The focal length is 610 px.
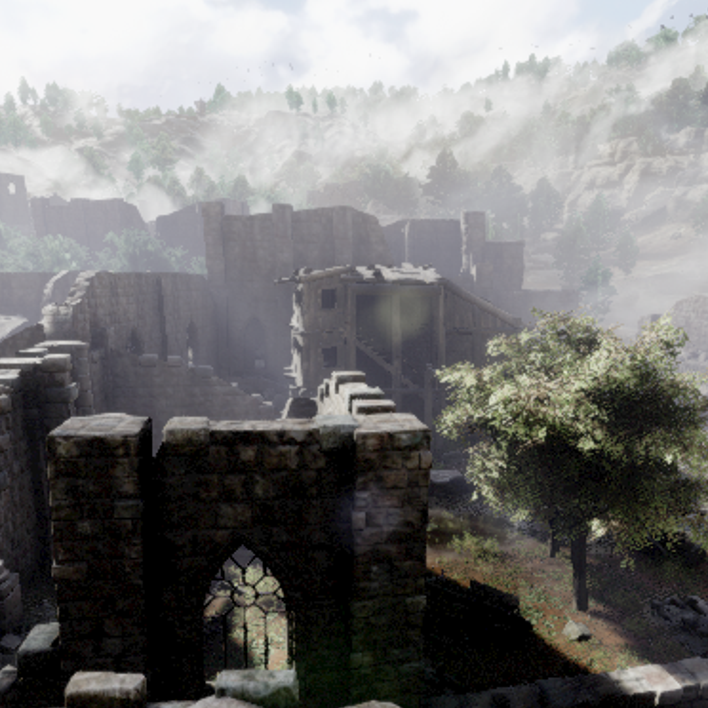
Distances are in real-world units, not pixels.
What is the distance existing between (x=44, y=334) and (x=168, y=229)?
53687mm

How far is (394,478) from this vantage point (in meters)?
10.2

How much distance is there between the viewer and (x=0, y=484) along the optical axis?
1644cm

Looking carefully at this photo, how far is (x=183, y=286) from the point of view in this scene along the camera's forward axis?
128 feet

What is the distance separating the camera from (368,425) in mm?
10450

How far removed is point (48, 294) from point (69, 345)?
21.9 meters

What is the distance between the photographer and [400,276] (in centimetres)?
2968

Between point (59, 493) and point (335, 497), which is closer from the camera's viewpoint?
point (59, 493)

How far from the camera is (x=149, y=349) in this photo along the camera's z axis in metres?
33.9

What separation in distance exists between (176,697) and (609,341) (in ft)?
39.3

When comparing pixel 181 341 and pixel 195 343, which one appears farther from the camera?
pixel 195 343

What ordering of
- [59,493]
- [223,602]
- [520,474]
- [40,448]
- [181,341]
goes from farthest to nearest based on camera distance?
[181,341] > [40,448] > [223,602] > [520,474] > [59,493]

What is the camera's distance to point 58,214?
69682mm

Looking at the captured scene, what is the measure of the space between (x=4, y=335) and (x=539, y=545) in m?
37.1

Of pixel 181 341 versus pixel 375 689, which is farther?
pixel 181 341

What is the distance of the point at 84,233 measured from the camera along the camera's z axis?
68838 mm

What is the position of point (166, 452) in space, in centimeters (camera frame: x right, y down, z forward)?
(-298, 160, 985)

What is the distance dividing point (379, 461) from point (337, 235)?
35445 mm

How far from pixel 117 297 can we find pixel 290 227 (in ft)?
55.1

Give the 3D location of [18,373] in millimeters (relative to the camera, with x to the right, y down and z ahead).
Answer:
(-9789, 660, 18415)

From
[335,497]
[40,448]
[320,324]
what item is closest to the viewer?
[335,497]

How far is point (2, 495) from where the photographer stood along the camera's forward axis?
16.8m

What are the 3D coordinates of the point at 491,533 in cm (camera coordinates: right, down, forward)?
(529, 690, 2249)
